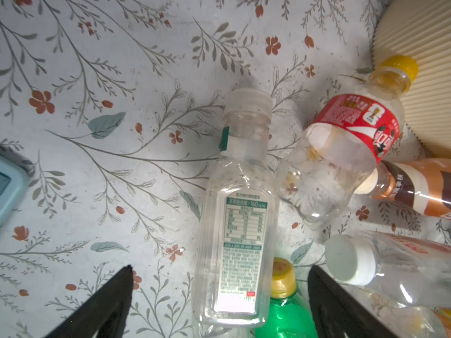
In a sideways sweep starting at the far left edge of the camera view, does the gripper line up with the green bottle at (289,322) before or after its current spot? after
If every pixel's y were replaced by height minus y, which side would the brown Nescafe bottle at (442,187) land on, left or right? right
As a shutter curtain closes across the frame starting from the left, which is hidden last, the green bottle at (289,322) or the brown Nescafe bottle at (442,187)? the brown Nescafe bottle
